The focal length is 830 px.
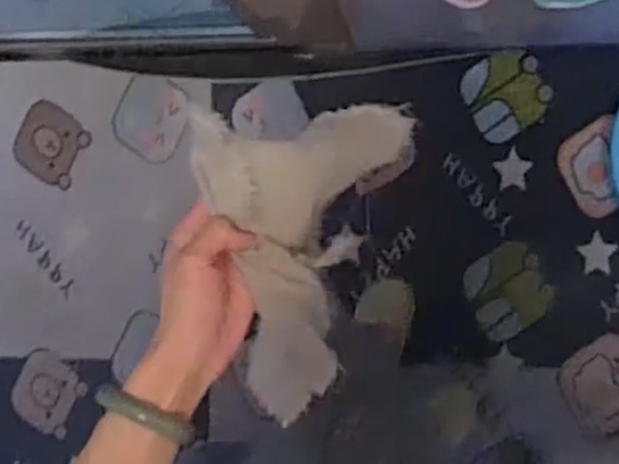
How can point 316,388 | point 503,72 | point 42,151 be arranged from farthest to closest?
point 42,151 → point 503,72 → point 316,388

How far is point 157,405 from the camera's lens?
1.712 feet

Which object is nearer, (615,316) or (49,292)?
(615,316)

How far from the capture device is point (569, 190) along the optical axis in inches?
55.08

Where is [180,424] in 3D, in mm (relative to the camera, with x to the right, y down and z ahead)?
(-83, 123, 539)

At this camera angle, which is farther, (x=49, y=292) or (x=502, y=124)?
(x=49, y=292)

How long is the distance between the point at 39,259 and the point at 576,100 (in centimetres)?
100.8

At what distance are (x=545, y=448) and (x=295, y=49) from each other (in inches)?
31.84

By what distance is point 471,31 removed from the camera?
1368mm

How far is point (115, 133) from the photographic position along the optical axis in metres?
1.515

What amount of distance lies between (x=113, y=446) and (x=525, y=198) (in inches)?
41.29

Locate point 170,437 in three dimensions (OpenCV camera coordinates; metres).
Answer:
(-0.088, 0.129, 0.532)

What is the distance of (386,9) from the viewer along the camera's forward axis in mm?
1341

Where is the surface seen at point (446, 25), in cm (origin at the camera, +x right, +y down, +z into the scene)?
(23.0, -34.6, 136.3)

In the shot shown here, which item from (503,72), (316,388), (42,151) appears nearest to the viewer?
(316,388)

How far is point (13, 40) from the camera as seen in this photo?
151.2 centimetres

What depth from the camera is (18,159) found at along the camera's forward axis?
154.1 centimetres

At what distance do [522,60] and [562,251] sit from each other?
333 mm

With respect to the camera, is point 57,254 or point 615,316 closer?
point 615,316

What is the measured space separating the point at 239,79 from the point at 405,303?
0.490 m

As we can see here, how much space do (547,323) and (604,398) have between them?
0.514ft

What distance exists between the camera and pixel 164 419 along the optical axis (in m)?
0.535

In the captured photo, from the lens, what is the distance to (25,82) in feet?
4.940
